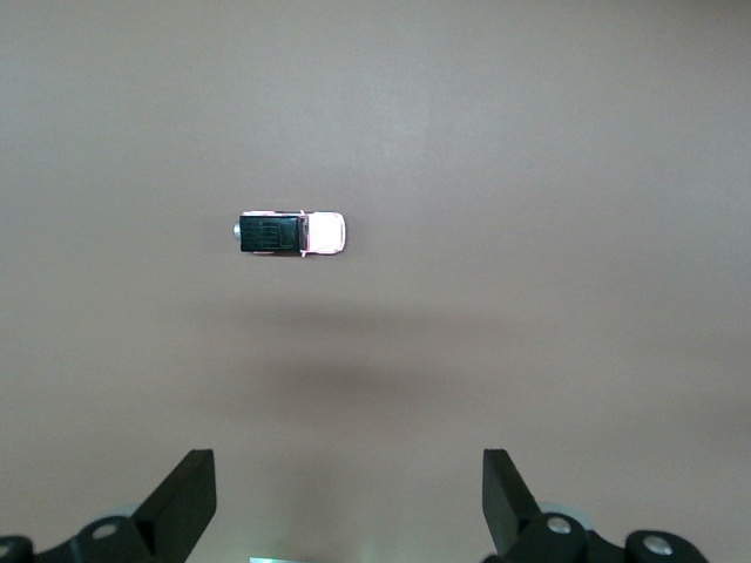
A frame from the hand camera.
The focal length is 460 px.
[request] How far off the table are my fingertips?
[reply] 431 mm
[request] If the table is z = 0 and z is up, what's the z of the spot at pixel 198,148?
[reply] 0 mm
